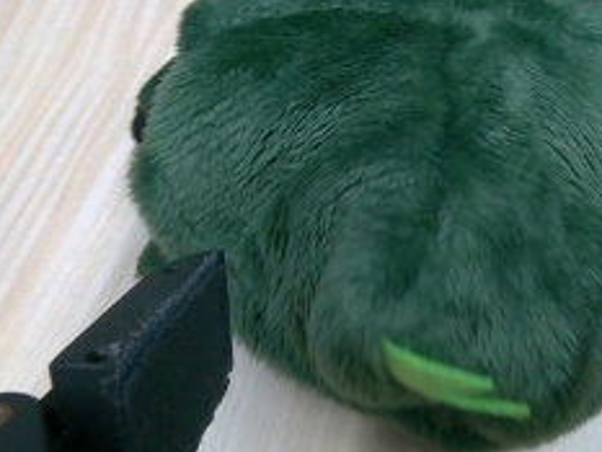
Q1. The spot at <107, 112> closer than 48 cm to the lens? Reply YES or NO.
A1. YES.

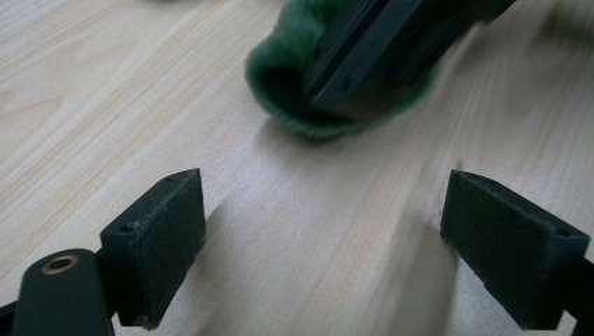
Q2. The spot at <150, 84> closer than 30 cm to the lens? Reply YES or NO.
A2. YES.

